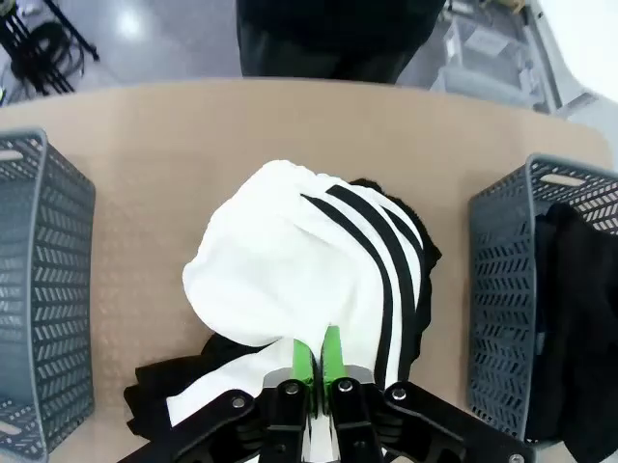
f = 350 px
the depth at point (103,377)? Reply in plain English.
Point (103,377) is at a depth of 32.3 centimetres.
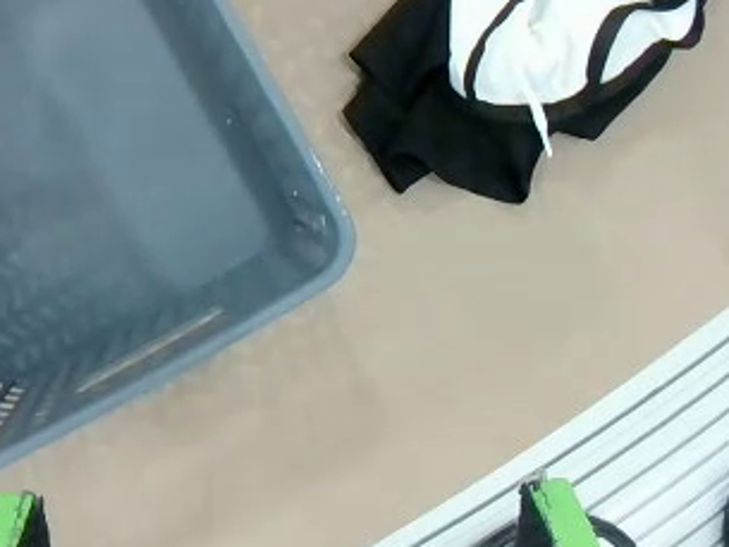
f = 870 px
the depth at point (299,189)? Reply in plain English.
Point (299,189) is at a depth of 40.6 centimetres.
